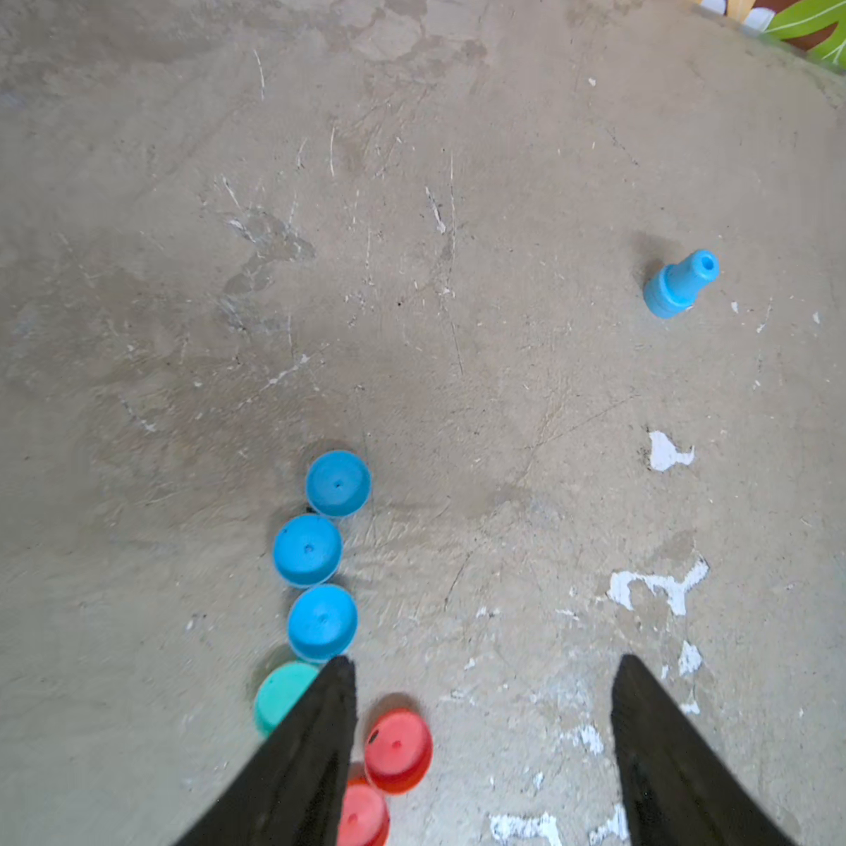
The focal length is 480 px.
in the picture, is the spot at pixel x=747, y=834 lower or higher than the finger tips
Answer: In the picture, the spot at pixel x=747, y=834 appears lower than the finger tips.
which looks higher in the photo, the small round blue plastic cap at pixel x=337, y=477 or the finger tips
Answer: The small round blue plastic cap at pixel x=337, y=477 is higher in the photo.
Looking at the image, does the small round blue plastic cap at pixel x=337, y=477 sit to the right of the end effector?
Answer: no
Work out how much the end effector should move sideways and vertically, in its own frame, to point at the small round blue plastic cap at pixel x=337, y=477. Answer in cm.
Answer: You'd move 6.4 centimeters to the left and 2.4 centimeters down.
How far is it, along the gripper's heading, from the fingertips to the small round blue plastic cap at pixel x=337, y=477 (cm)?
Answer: I'd say 10.5 centimeters.
